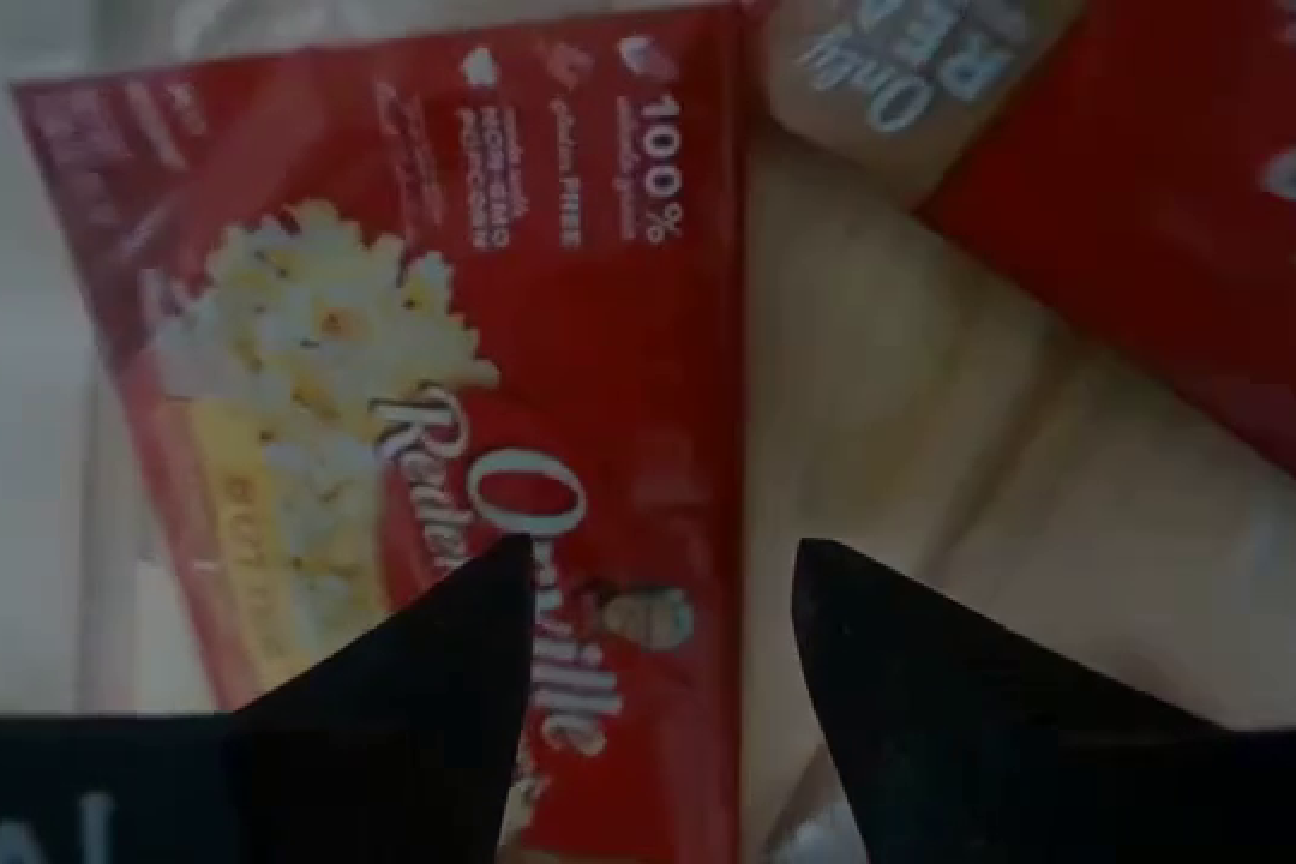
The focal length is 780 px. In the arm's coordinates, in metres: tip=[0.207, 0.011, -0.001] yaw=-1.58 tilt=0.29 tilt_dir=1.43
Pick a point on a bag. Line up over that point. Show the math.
Bag: pixel (442, 433)
Where the gripper would land: (683, 559)
Error right in the image ≈ -0.035 m
Error up in the image ≈ 0.018 m
Image right, in the arm's axes = (cos(yaw), sin(yaw)) = (cos(-1.58), sin(-1.58)) = (-0.009, -1.000)
Image up, in the arm's axes = (-sin(yaw), cos(yaw)) = (1.000, -0.009)
Move = error right × image right + error up × image up = -0.035 × (-0.009, -1.000) + 0.018 × (1.000, -0.009) = (0.018, 0.035) m
Goal = tip + move = (0.207, 0.011) + (0.018, 0.035) = (0.225, 0.046) m
Distance to move = √(0.018² + 0.035²) = 0.039 m
Lined up to begin with (within 0.02 m)? 0.039 ≥ 0.02, so no
